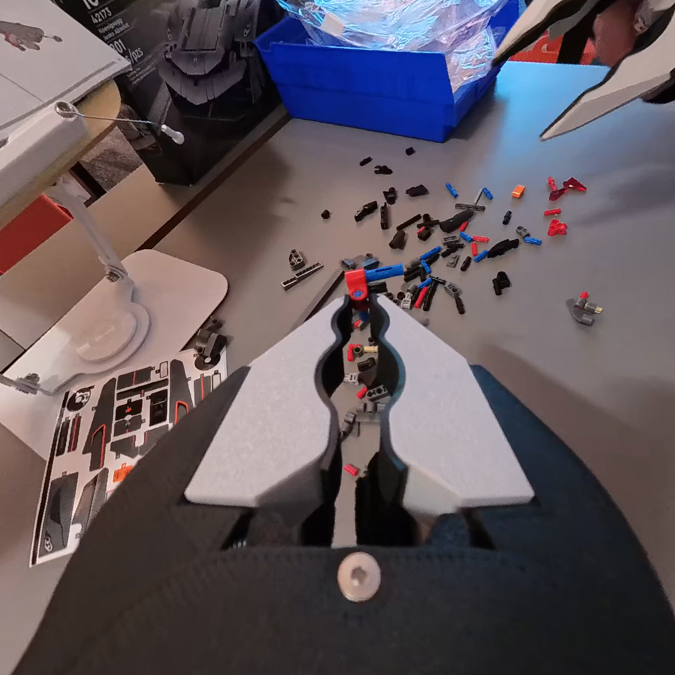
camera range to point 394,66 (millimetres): 388
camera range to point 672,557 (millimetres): 189
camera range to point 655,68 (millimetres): 175
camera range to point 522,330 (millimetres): 283
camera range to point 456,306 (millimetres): 310
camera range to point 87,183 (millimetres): 1758
